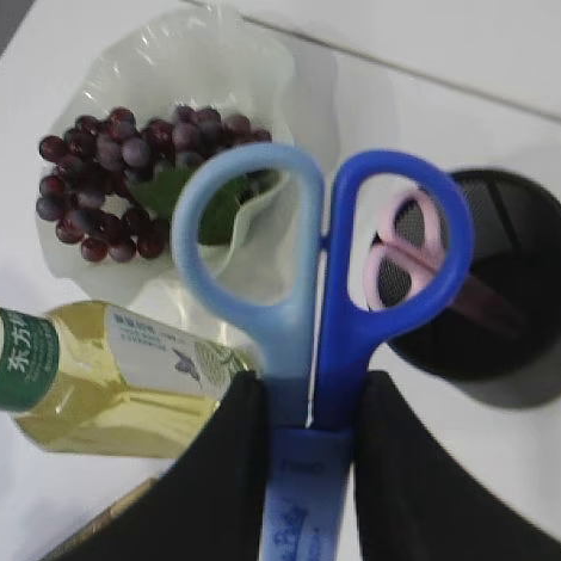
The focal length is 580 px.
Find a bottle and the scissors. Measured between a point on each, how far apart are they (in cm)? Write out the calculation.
Bottle: pixel (92, 376), depth ≈ 25.7 cm
Scissors: pixel (307, 484), depth ≈ 11.8 cm
Gap in the image plane ≈ 9.5 cm
Depth gap = 25.7 - 11.8 = 13.9 cm
Distance = sqrt(gap in the image plane^2 + depth gap^2) = sqrt(9.5^2 + 13.9^2) = 16.8 cm
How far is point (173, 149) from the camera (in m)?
0.396
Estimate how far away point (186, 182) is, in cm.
36.4
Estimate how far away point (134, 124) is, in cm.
42.4
